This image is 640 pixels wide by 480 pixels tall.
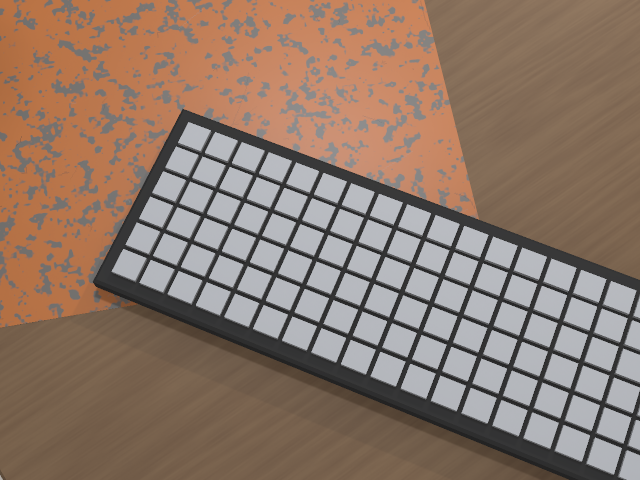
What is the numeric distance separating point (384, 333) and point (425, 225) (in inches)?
2.91

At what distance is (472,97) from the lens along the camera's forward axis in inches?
26.67

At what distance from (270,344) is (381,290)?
7.5cm

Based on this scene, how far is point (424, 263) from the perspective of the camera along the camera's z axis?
24.32 inches

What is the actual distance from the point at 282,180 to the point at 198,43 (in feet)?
0.418

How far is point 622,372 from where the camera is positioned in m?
0.593

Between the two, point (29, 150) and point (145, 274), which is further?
point (29, 150)

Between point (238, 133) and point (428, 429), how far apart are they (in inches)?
8.81

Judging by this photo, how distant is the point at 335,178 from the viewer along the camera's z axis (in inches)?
25.12

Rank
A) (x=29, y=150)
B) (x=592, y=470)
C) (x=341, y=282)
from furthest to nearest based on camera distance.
(x=29, y=150) > (x=341, y=282) > (x=592, y=470)

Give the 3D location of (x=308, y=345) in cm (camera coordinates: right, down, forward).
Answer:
(-0.7, 6.3, 60.0)

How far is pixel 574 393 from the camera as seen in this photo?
59.2 cm

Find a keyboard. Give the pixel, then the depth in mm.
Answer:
[388, 298], 610 mm

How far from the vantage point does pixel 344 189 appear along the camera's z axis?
0.639m

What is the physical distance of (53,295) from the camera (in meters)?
0.630

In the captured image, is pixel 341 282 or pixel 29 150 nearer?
pixel 341 282

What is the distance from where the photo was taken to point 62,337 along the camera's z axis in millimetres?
620

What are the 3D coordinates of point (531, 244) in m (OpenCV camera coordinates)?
(0.132, 0.003, 0.625)
